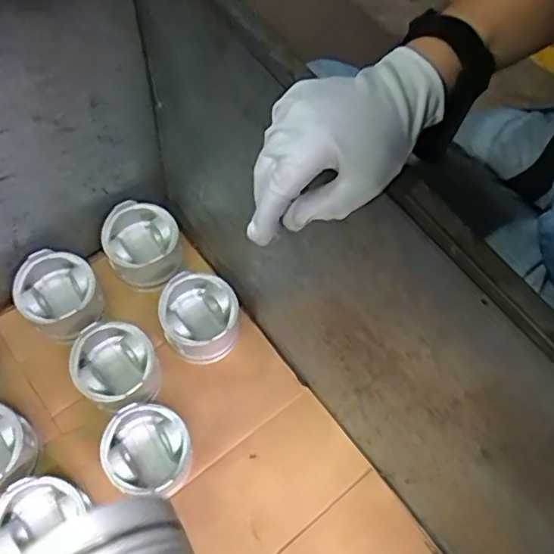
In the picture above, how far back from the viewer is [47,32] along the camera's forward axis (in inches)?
20.86

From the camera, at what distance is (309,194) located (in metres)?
0.385

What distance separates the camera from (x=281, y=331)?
76.4 cm

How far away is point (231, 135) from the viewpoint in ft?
1.774

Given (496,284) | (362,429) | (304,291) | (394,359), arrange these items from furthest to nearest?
1. (362,429)
2. (304,291)
3. (394,359)
4. (496,284)

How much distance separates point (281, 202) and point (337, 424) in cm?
46.4

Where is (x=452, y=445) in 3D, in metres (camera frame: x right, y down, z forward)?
(0.159, 0.153, 0.524)

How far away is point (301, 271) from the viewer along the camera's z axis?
0.600 metres

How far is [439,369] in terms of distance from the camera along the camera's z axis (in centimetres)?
47.2

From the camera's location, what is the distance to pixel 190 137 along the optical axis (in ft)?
2.038

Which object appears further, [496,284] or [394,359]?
[394,359]

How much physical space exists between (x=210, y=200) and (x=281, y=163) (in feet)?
1.102

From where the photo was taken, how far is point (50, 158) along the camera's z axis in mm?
664

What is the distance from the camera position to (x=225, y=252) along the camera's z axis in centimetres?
78.0

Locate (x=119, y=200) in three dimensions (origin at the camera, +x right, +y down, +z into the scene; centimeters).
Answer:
(-21.7, -10.4, 79.2)

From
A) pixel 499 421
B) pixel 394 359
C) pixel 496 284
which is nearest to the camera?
pixel 496 284

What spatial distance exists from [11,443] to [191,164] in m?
0.385

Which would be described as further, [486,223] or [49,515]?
[49,515]

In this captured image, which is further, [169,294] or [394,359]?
[169,294]

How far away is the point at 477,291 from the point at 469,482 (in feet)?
0.793

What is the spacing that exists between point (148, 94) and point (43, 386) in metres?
0.399

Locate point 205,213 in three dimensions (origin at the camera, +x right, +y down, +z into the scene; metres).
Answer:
(-0.092, -0.082, 0.743)

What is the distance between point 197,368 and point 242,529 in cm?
21.0
